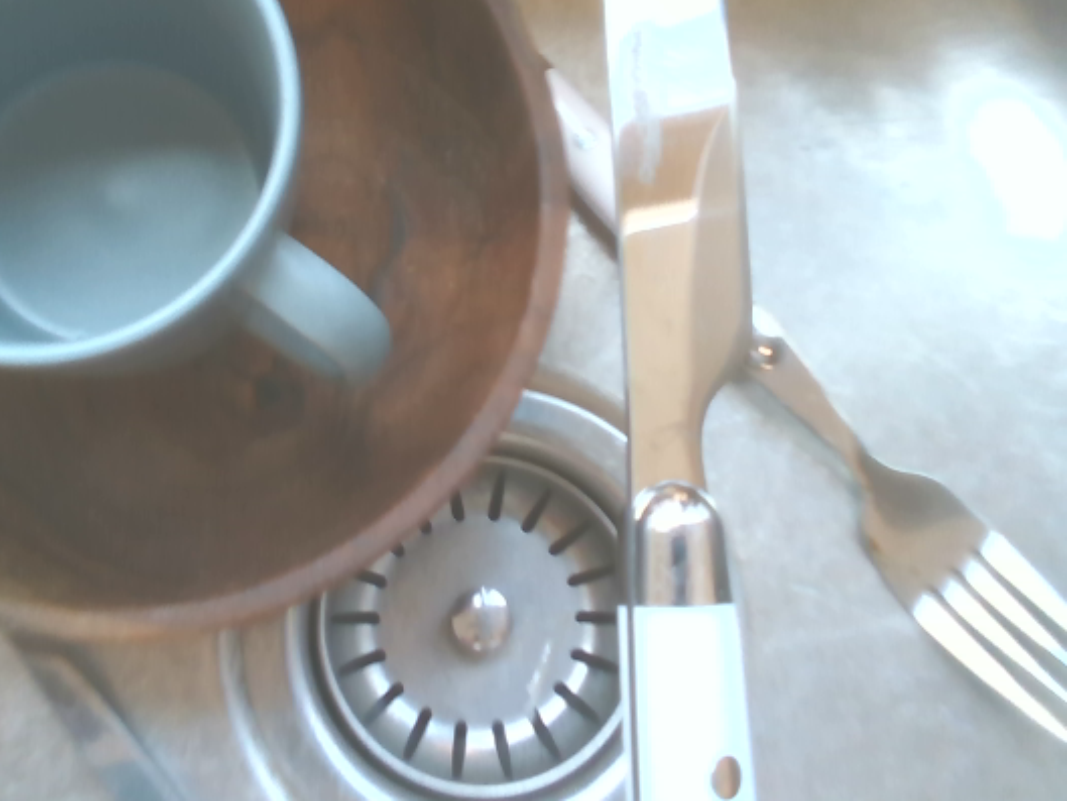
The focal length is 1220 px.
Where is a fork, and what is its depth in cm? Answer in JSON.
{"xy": [953, 569], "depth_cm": 28.5}
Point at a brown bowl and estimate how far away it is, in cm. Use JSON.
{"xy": [204, 493], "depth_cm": 26.8}
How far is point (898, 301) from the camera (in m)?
0.298
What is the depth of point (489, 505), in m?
0.292
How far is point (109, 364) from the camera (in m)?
0.203
